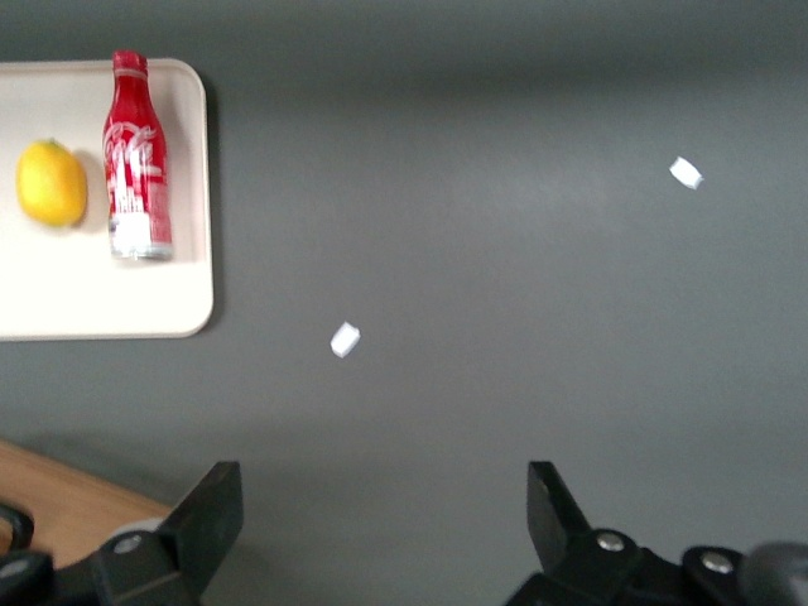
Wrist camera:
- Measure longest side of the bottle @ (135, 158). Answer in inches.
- 7.5in
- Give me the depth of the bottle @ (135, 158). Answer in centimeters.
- 44.4cm
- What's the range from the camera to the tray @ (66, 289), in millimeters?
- 490mm
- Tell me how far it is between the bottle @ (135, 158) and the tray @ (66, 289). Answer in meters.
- 0.161m
